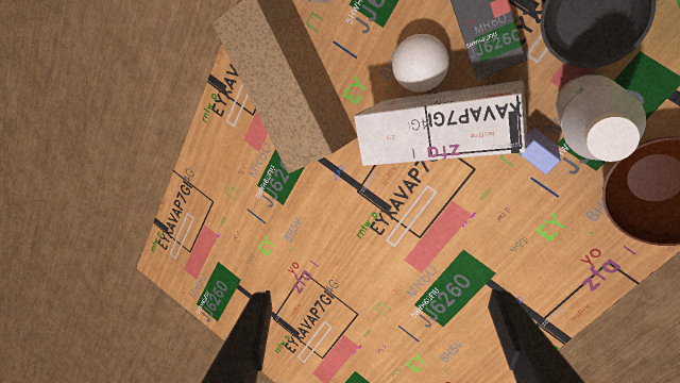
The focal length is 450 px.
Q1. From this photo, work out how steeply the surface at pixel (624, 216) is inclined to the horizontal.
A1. about 63°

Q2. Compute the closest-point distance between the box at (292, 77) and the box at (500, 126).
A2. about 3.9 cm

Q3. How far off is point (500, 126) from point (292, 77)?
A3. about 20.9 cm

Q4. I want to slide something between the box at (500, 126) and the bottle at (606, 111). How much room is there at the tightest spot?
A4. about 2.8 cm

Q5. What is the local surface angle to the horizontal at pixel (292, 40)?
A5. about 90°

